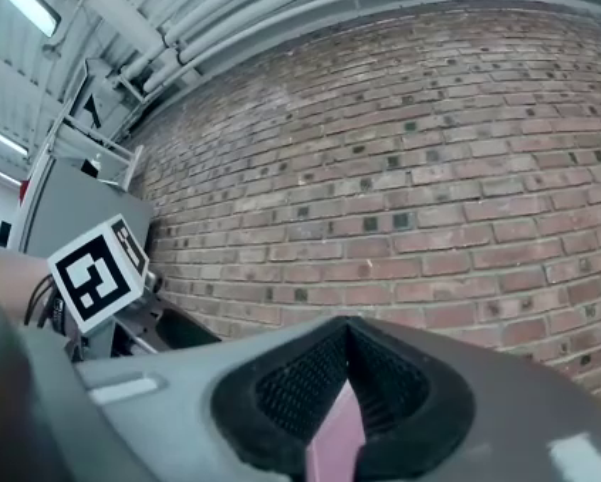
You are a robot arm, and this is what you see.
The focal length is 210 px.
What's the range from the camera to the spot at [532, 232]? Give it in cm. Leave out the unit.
32.0
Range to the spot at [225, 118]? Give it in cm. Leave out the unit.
99.0
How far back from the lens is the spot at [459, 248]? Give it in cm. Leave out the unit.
40.8
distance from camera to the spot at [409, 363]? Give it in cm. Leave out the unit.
6.4
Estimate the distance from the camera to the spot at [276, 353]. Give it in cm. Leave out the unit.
7.8
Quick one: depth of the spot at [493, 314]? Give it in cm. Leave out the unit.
34.5
